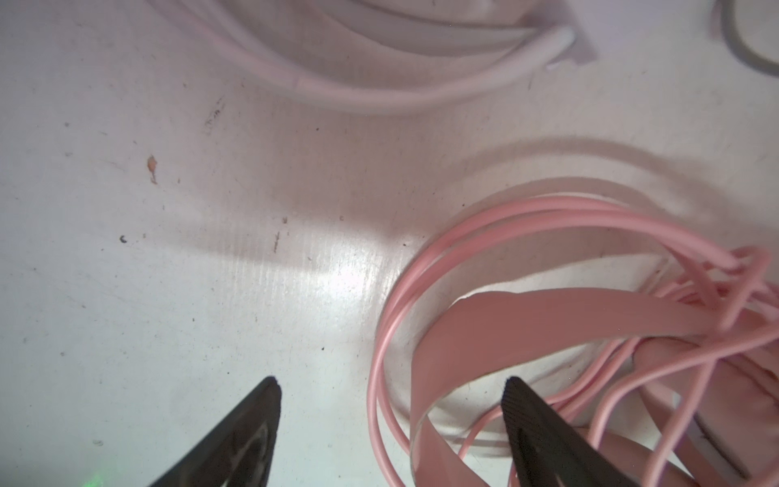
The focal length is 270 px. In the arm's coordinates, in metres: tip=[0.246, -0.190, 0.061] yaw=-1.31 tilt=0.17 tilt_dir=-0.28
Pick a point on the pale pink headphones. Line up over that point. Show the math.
Pale pink headphones: pixel (696, 332)
Spot straight below the gripper: (380, 316)
Error right in the image ~ 0.112 m
Error up in the image ~ 0.017 m (as if seen from straight overhead; perspective puts the point's pixel below the landing spot)
Image right, in the arm's axes = (cos(yaw), sin(yaw)) = (cos(-1.31), sin(-1.31)) = (0.258, -0.966)
Image up, in the arm's axes = (-sin(yaw), cos(yaw)) = (0.966, 0.258)
Move = error right * image right + error up * image up = 0.112 * (0.258, -0.966) + 0.017 * (0.966, 0.258) = (0.045, -0.104) m
New position = tip + move = (0.246, -0.190) + (0.045, -0.104) = (0.291, -0.294) m
Distance to move = sqrt(0.045**2 + (-0.104)**2) = 0.113 m
Lined up before the move (within 0.02 m)? 0.113 >= 0.02, so no
